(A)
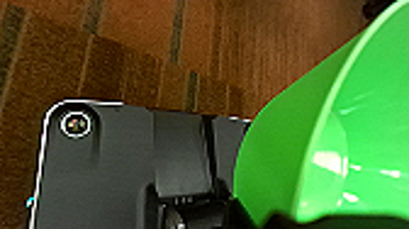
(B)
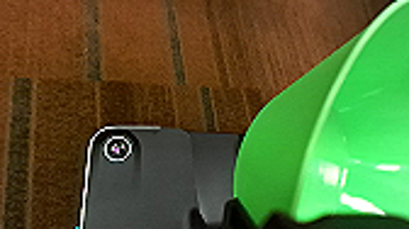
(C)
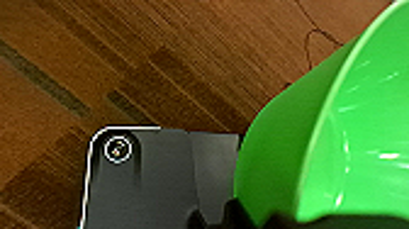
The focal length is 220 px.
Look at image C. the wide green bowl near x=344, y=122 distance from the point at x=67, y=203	73cm.
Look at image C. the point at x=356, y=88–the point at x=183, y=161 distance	41cm.
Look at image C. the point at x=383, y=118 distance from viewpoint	17cm.
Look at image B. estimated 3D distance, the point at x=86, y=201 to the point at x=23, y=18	68cm.
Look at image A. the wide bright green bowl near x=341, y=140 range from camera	17cm.
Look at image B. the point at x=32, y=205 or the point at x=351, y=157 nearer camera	The point at x=351, y=157.
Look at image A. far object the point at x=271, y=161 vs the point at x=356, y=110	The point at x=356, y=110.
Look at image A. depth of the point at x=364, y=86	15cm.
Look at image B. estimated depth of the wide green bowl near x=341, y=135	18cm.
